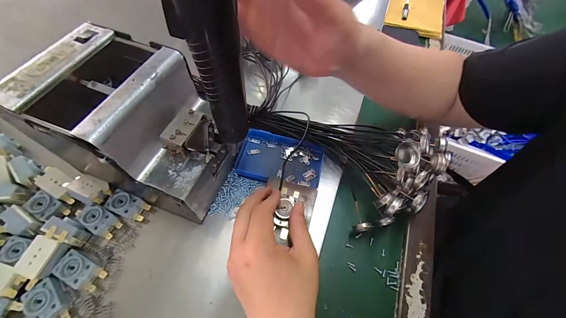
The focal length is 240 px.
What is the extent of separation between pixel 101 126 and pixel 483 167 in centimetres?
132.9

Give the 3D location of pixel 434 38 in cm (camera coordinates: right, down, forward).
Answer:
(34.7, -27.5, 55.3)

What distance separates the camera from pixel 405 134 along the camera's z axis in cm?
37.8

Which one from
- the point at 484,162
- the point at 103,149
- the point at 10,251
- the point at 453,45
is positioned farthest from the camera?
the point at 453,45

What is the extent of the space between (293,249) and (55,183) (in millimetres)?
302

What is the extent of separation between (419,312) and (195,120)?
0.33m

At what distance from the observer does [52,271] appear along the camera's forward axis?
0.26 metres

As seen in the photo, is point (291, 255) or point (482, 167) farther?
point (482, 167)

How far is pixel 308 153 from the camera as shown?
351 mm

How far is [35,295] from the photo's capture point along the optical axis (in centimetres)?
24.1

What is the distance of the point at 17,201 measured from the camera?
0.947 ft

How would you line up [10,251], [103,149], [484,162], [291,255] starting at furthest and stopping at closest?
1. [484,162]
2. [10,251]
3. [291,255]
4. [103,149]

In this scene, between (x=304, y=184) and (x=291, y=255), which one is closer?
(x=291, y=255)

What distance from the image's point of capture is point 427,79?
0.31 metres

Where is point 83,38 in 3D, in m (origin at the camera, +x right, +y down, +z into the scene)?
(-0.203, -0.123, 0.247)

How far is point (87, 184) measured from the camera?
29.1 cm

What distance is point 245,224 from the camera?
0.24 meters

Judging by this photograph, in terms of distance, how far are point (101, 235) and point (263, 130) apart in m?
0.23

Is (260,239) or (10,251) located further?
(10,251)

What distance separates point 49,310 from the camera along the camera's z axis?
0.780 ft

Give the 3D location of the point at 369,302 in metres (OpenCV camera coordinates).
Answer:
(0.101, 0.169, 0.285)

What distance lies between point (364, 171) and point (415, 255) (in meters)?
0.12

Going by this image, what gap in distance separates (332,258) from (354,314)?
0.209ft
